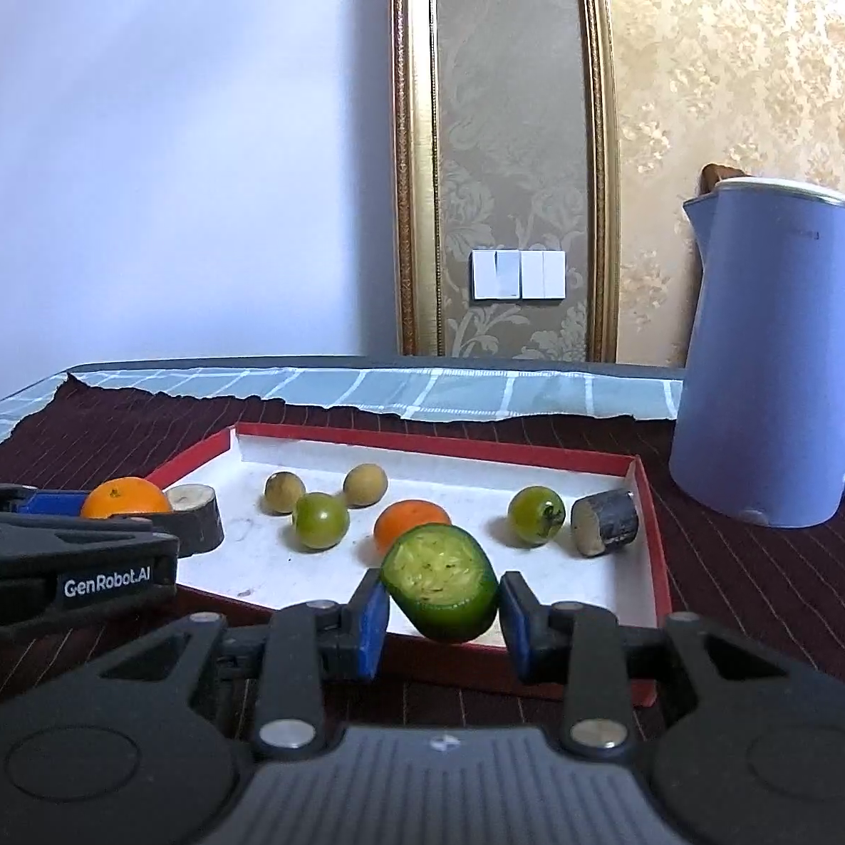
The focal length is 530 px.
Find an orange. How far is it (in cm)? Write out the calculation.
Position in the image: (410, 509)
Edges: (373, 535), (439, 506)
Size in pixels = √((439 - 373)² + (535 - 506)²) = 72 px
Physical size ≈ 3.9 cm
Distance = focal length × physical size / size in pixels = 530 × 3.9 / 72 = 28.7 cm
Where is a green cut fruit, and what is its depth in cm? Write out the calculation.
Position in the image: (438, 573)
Edges: (408, 531), (478, 636)
Size in pixels = √((478 - 408)² + (636 - 531)²) = 126 px
Physical size ≈ 3.4 cm
Distance = focal length × physical size / size in pixels = 530 × 3.4 / 126 = 14.3 cm
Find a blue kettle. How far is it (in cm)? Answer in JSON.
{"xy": [774, 413], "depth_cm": 29.7}
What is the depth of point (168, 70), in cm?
76.4
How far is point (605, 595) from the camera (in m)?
0.263
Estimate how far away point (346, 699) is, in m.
0.208
